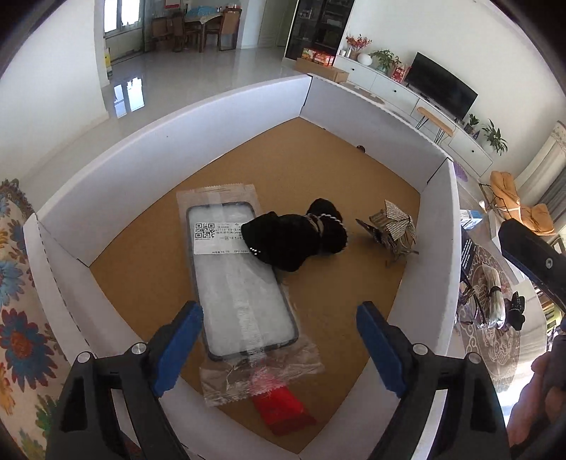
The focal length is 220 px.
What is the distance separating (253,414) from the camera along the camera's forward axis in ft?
0.465

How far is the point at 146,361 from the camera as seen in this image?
6.1cm

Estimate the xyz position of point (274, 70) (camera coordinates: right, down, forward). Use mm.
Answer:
(-34, -2278, 2163)

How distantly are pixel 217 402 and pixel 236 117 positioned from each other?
1.086 feet

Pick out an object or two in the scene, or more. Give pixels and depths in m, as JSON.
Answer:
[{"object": "red packet", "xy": [283, 406], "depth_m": 0.145}, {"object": "glitter bow", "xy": [393, 226], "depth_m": 0.205}, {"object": "white box", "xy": [106, 170], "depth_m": 0.148}, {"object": "black bow", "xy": [297, 237], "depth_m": 0.184}, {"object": "bagged phone case", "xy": [240, 280], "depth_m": 0.178}]

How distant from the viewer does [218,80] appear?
5.770ft

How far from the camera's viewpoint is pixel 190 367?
0.497 ft

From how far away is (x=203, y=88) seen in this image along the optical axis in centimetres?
159.4

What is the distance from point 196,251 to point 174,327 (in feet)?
0.348

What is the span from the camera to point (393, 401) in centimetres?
9.8

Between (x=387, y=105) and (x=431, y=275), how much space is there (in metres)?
2.934

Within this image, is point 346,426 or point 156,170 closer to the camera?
point 346,426

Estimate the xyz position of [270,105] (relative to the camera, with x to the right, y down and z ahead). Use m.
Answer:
(-0.011, -0.227, 0.302)

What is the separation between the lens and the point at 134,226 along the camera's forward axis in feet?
0.679

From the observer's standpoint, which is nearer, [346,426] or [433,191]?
[346,426]

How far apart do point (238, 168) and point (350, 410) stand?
30.1 centimetres

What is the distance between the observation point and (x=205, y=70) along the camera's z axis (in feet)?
6.362

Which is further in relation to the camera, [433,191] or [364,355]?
[433,191]
